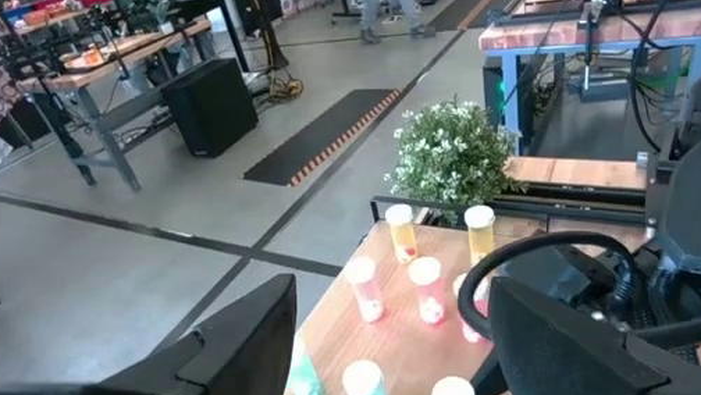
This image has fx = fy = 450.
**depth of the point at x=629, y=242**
62.1 centimeters.

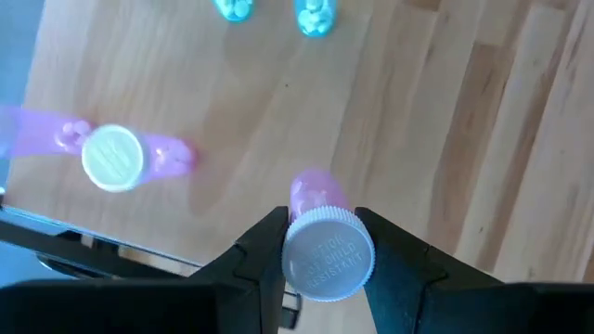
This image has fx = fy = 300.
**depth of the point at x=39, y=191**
18.8 centimeters.

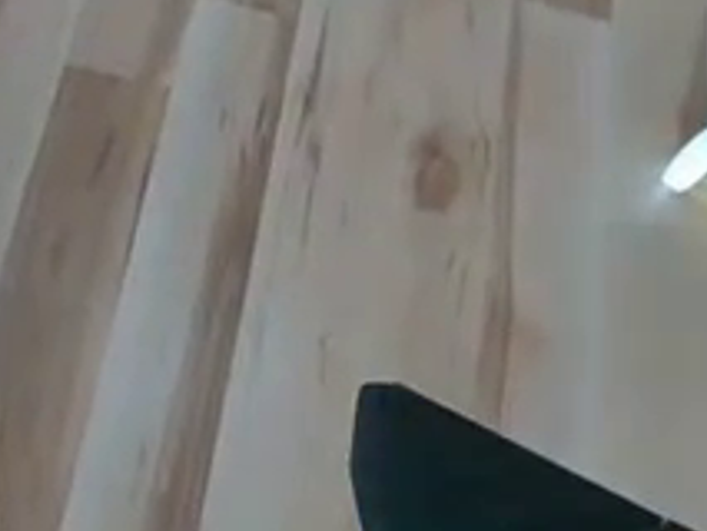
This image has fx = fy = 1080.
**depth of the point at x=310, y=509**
36.9 centimeters.

